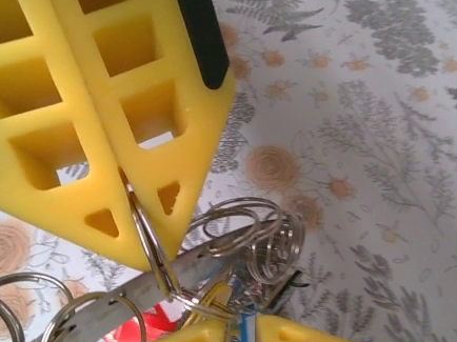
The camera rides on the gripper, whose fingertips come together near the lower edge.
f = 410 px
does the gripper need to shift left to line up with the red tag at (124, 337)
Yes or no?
Yes.
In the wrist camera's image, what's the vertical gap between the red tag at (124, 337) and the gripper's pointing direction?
Down: 11.1 centimeters.
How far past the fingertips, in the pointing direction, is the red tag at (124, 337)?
~10.6 centimeters.
